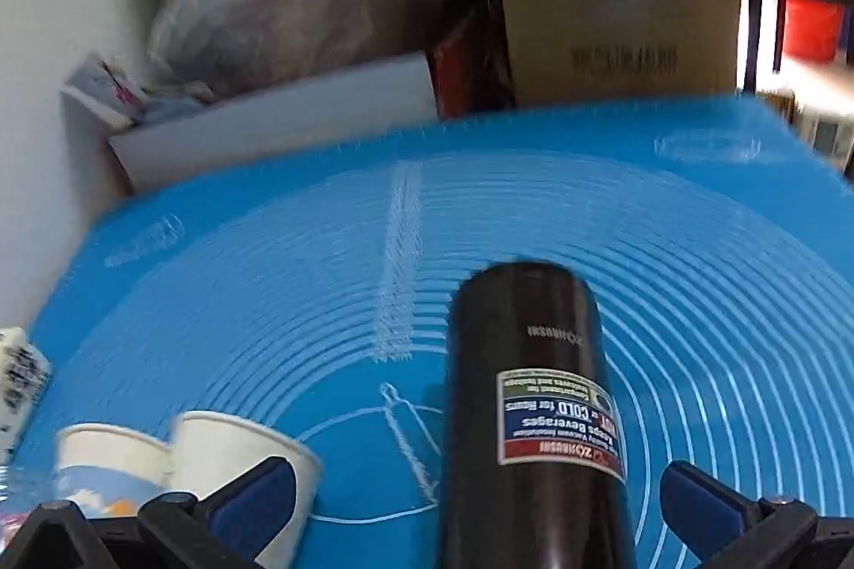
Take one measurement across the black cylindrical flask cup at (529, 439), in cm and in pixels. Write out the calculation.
Physical size ~ 5.8 cm
Edge pixels: (446, 436), (622, 443)
Size in pixels = sqrt((622 - 446)**2 + (443 - 436)**2) = 176 px
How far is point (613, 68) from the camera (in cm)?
51.2
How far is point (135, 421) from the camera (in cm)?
28.1
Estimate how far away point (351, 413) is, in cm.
26.9
